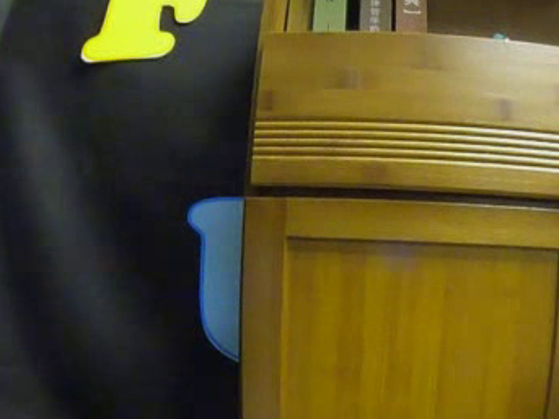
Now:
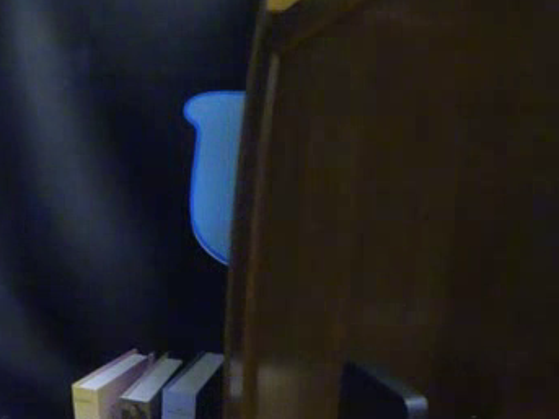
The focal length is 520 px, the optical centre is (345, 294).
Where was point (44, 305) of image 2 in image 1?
[72, 398]
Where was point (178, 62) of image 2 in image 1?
[179, 166]
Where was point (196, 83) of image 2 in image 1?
[198, 189]
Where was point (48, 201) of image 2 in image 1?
[67, 300]
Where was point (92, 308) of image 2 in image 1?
[117, 403]
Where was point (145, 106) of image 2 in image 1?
[151, 207]
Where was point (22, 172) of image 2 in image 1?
[40, 272]
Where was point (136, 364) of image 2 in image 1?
out of view
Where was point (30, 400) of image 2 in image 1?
out of view
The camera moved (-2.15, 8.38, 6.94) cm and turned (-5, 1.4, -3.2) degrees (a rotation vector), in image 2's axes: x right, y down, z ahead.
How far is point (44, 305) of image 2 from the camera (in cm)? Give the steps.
Match in image 1: (72, 398)
Lens distortion: too large to triangulate
Depth by eye ≈ 76.8 cm
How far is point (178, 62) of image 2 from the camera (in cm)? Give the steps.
Match in image 1: (179, 166)
Lens distortion: too large to triangulate
Depth by eye ≈ 70.8 cm
